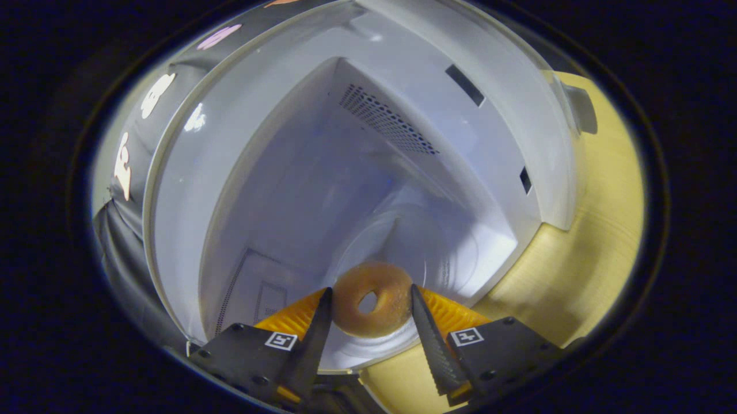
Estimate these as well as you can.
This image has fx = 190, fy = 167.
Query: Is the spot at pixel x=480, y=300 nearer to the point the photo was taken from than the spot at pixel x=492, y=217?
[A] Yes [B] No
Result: B
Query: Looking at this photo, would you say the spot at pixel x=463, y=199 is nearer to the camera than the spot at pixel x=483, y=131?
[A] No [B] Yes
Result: A
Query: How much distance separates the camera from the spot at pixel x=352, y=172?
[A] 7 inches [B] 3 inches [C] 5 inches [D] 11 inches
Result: D
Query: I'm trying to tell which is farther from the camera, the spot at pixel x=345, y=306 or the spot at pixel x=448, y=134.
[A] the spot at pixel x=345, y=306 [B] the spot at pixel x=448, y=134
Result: A
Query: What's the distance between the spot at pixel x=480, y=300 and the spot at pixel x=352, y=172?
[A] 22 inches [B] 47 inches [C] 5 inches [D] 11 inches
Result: D
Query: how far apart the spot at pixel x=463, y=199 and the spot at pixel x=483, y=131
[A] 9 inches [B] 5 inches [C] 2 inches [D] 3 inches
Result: D
